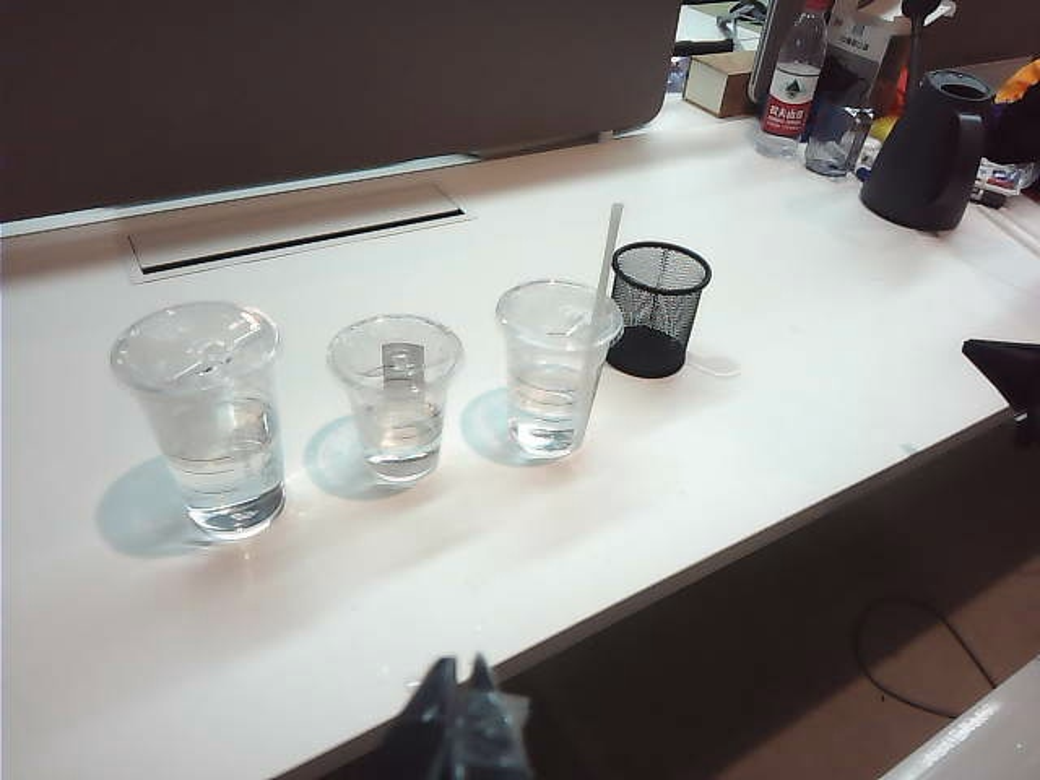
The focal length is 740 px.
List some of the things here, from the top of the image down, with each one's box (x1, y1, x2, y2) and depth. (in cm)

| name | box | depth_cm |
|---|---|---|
| plastic water bottle | [756, 0, 830, 158] | 109.5 |
| brown cardboard box | [684, 50, 756, 119] | 128.0 |
| black kettle | [861, 70, 994, 231] | 96.4 |
| clear drinking glass | [806, 101, 873, 177] | 110.7 |
| black mesh pen holder | [608, 242, 712, 379] | 68.5 |
| clear drinking glass | [496, 280, 622, 458] | 53.1 |
| clear drinking glass | [110, 302, 284, 540] | 43.8 |
| clear drinking glass | [328, 315, 463, 484] | 51.7 |

